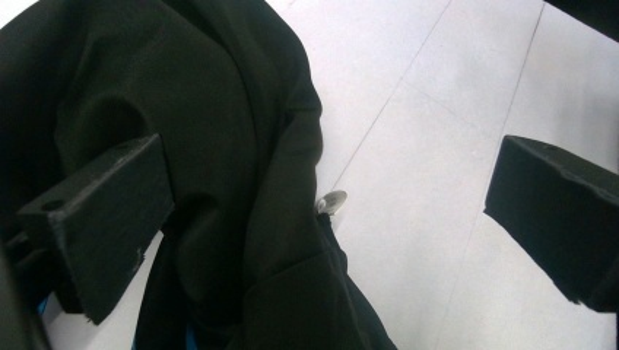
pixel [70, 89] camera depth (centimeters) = 10.9
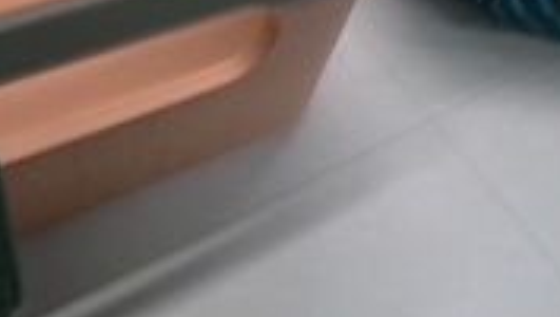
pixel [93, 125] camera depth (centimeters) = 16.1
